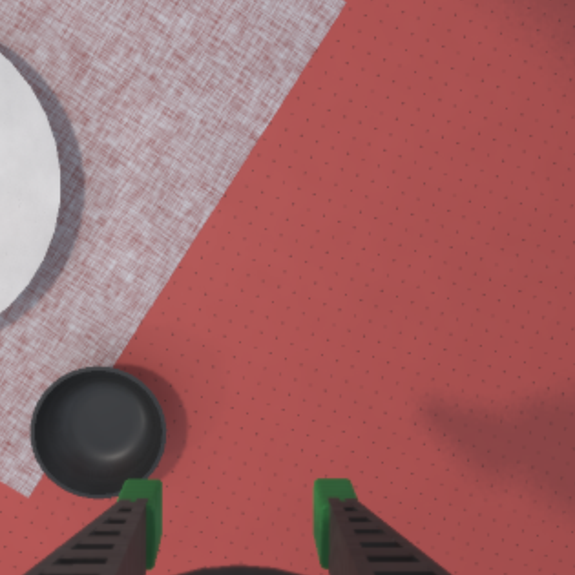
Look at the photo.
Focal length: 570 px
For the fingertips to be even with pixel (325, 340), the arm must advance 25.0 cm.
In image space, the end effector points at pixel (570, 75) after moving up.
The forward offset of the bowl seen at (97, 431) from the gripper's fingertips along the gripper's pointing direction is 24.6 cm.
